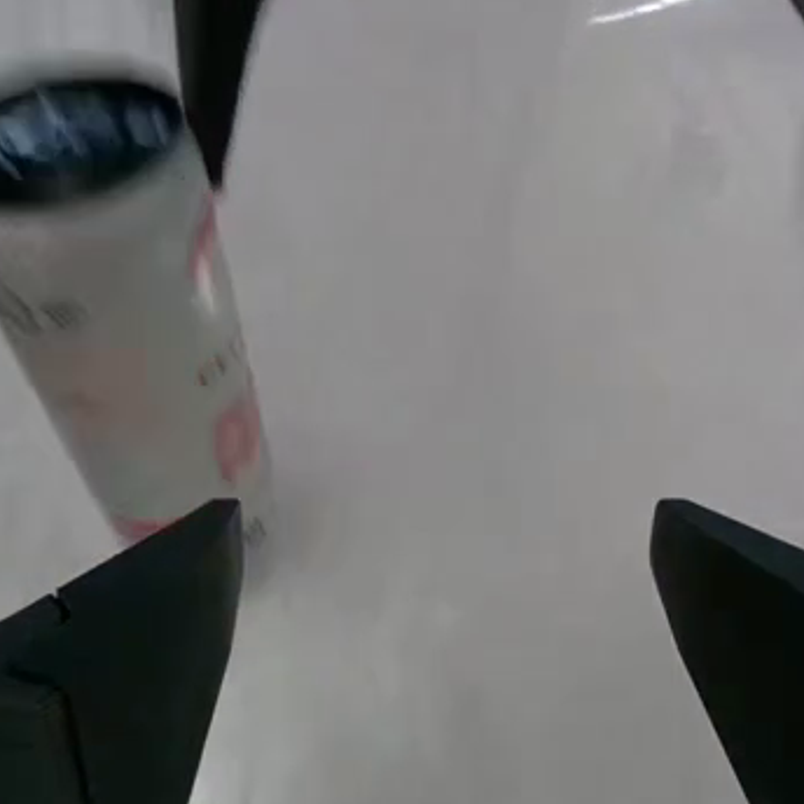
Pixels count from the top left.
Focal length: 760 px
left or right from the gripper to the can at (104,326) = left
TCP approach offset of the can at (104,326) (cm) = 4.8
